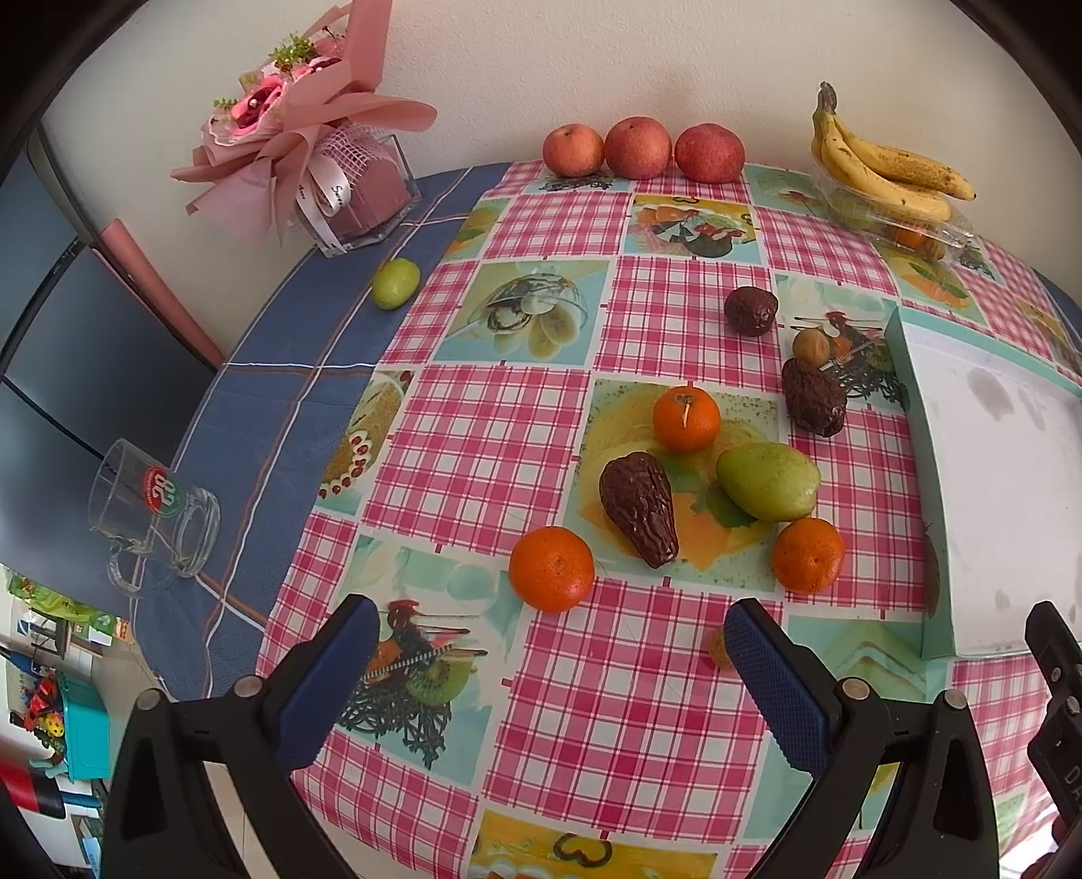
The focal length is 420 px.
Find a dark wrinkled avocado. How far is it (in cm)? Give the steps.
Position in the image: (640, 508)
Endpoints: (622, 457), (662, 565)
Apparent span = √((662 - 622)² + (565 - 457)²) = 115 px
Physical span ≈ 5.3 cm
Distance from the camera = focal length · physical span / apparent span = 420 · 5.3 / 115 = 19.4 cm
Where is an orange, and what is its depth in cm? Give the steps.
Position in the image: (552, 568)
Endpoints: (521, 538), (582, 600)
Apparent span = √((582 - 521)² + (600 - 538)²) = 87 px
Physical span ≈ 3.9 cm
Distance from the camera = focal length · physical span / apparent span = 420 · 3.9 / 87 = 18.8 cm
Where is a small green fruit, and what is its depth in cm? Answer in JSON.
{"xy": [396, 284], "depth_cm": 31.1}
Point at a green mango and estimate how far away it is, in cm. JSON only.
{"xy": [768, 481], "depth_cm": 16.8}
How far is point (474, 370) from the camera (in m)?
0.274
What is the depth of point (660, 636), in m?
0.179
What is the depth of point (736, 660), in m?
0.096
